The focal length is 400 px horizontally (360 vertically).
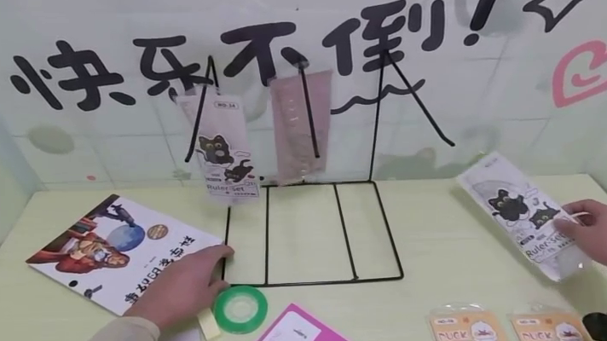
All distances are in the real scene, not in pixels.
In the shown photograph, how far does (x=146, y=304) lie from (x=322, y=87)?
349 mm

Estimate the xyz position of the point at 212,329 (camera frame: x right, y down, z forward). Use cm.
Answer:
(-11.4, 22.0, 49.7)

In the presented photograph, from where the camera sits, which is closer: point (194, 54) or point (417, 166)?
point (194, 54)

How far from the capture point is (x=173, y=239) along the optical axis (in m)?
0.598

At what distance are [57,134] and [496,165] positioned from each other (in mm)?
676

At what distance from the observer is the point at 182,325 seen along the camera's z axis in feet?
1.641

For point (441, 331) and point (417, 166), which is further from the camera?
point (417, 166)

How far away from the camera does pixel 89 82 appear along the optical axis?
50.9 centimetres

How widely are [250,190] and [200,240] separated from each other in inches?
4.82

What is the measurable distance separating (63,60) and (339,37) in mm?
345

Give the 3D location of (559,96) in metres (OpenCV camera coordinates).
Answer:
(0.373, -0.119, 0.589)

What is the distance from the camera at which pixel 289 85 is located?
19.76 inches

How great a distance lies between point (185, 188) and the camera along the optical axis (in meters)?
0.687

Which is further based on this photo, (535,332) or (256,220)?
(256,220)

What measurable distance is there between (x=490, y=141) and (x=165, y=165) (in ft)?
1.734

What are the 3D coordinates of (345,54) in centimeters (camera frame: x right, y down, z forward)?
(5.3, -16.3, 50.1)

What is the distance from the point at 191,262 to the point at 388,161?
1.204ft

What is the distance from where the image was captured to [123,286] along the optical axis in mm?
531

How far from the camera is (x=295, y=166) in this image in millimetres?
610

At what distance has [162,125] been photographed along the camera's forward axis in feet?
1.887

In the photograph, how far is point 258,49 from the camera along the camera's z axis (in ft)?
1.633
